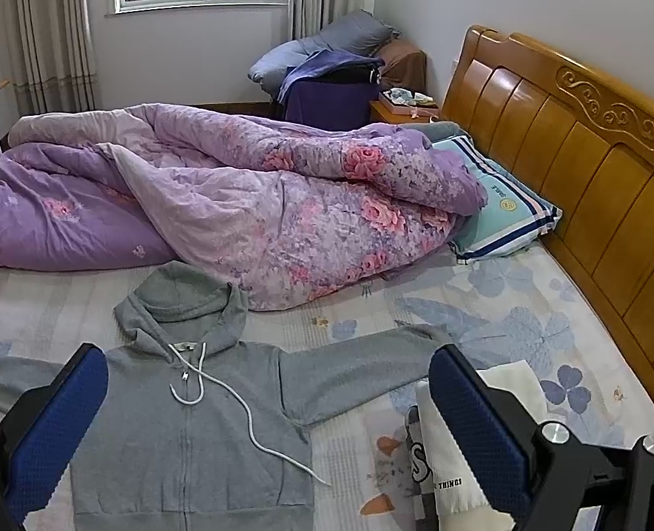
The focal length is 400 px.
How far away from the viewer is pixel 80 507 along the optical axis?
0.531 m

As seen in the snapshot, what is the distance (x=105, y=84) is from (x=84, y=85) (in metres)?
0.187

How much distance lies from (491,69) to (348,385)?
1.456 m

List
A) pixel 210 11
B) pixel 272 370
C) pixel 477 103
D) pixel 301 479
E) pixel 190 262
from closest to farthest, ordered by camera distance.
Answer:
1. pixel 301 479
2. pixel 272 370
3. pixel 190 262
4. pixel 477 103
5. pixel 210 11

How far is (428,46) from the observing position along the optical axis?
7.213 ft

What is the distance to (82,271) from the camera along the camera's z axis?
0.973 metres

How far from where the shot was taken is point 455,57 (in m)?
1.935

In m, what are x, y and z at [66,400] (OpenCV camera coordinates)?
(-0.071, 0.040, 0.092)

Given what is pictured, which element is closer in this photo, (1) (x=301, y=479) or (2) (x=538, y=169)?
(1) (x=301, y=479)

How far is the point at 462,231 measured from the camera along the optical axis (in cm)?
122.8

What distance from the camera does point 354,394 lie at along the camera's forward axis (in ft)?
2.682

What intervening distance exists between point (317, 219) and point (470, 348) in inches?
20.05

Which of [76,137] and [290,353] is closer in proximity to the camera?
[290,353]

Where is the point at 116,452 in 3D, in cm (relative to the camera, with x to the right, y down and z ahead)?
(-38.2, 36.5, 63.4)

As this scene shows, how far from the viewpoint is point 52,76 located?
99.30 inches

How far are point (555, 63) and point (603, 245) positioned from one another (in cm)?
65.5

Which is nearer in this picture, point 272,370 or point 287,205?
point 272,370

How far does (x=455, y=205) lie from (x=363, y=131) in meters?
0.491

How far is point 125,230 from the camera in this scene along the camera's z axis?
999 mm

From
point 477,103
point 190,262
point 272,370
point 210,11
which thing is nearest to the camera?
point 272,370

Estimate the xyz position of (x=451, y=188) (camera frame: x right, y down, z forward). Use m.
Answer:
(0.339, -0.200, 1.047)

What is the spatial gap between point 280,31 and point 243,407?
3.055 meters

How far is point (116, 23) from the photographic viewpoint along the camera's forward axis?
249.9cm
